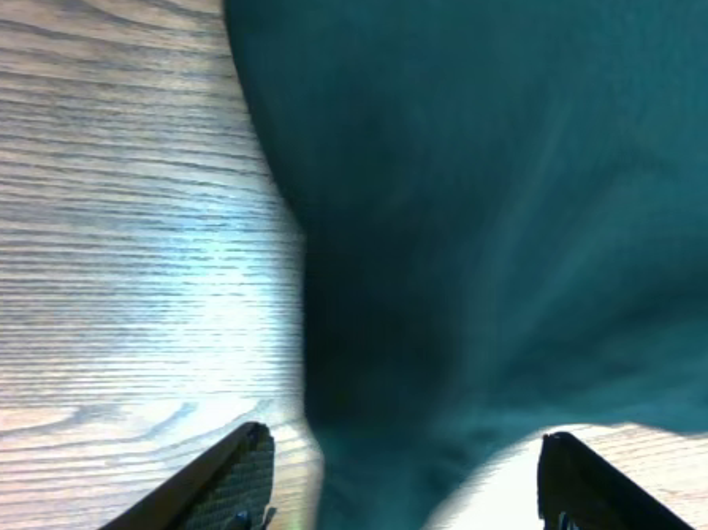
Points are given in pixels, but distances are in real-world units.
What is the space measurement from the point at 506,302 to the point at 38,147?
0.538ft

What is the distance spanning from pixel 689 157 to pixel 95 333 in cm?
22.2

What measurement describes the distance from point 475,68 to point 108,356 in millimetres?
165

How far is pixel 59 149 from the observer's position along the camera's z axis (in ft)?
0.511

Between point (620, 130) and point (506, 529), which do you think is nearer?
point (620, 130)

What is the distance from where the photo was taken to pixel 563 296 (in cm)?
20.4

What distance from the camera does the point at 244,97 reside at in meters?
0.152

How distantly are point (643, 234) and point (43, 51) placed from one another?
0.665 ft

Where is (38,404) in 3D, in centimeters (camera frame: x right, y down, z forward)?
(-12.0, 5.4, 21.0)

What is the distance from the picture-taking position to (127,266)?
180mm

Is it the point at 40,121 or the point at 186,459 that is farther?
the point at 186,459

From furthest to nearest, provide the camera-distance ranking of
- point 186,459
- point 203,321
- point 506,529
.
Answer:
point 506,529
point 186,459
point 203,321

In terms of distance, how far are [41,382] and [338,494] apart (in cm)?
14.6

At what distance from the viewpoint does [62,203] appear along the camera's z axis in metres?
0.165

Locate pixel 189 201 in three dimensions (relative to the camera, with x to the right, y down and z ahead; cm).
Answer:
(-5.1, -2.0, 16.9)

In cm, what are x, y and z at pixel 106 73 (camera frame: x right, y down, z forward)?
(-6.6, -5.1, 14.5)

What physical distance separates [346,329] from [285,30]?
4.35 inches

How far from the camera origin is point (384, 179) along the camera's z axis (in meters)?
0.168

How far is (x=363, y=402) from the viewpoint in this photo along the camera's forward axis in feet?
0.738

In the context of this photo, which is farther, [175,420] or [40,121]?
[175,420]

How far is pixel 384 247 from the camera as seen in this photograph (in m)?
0.183

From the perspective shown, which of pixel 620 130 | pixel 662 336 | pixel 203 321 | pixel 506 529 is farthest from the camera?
pixel 506 529

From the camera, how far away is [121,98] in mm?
149
